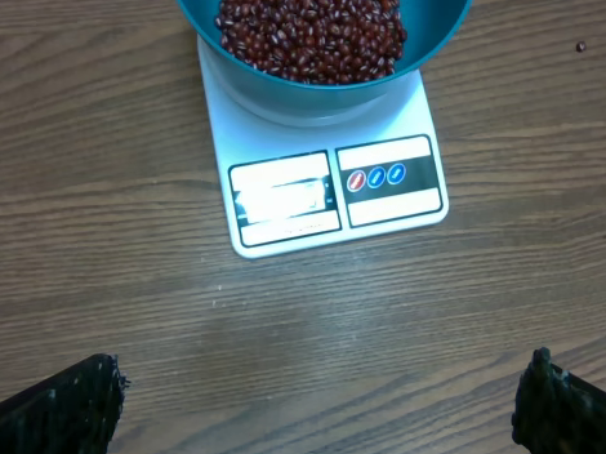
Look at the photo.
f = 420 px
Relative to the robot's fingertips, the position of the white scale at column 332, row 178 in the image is higher.
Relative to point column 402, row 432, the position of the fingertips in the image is higher.
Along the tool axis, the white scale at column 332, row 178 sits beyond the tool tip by 202 millimetres.
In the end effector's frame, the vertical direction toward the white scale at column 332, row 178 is down.
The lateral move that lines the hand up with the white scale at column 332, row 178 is 4 millimetres right.
